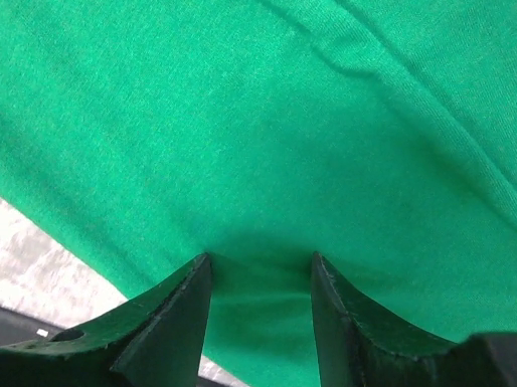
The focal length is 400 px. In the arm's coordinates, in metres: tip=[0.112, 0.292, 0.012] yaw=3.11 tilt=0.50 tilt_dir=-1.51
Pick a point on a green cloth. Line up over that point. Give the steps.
Green cloth: at (389, 126)
Spot straight below the gripper: (259, 265)
Gap right in the picture ≈ 0.044 m
Gap up in the picture ≈ 0.051 m
Picture right, in the arm's axes = (cos(yaw), sin(yaw)) = (cos(3.11), sin(3.11)) = (-1.000, 0.032)
Picture up, in the arm's axes = (-sin(yaw), cos(yaw)) = (-0.032, -1.000)
Move = gap right × picture right + gap up × picture up = 0.044 × (-1.000, 0.032) + 0.051 × (-0.032, -1.000) = (-0.046, -0.050) m
Target = tip + move = (0.112, 0.292) + (-0.046, -0.050) = (0.066, 0.242) m
Distance to move = √((-0.046)² + (-0.050)²) = 0.068 m
Lined up before the move (within 0.02 m)? 0.068 ≥ 0.02, so no
